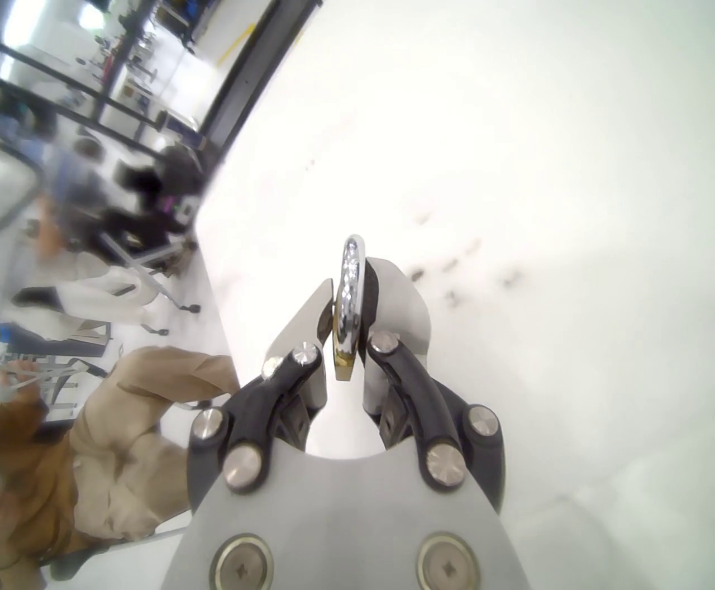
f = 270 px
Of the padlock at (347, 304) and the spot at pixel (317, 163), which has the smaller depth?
Should be the padlock at (347, 304).
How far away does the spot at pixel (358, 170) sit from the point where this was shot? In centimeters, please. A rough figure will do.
Depth: 19 centimeters.
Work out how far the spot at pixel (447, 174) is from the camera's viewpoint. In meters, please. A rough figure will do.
About 0.15 meters from the camera.
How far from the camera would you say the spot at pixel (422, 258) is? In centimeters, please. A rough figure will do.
Approximately 15 centimeters.
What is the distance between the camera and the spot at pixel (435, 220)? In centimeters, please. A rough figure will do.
Roughly 15 centimeters from the viewpoint.
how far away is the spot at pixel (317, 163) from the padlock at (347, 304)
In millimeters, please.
Looks like 175 millimeters.
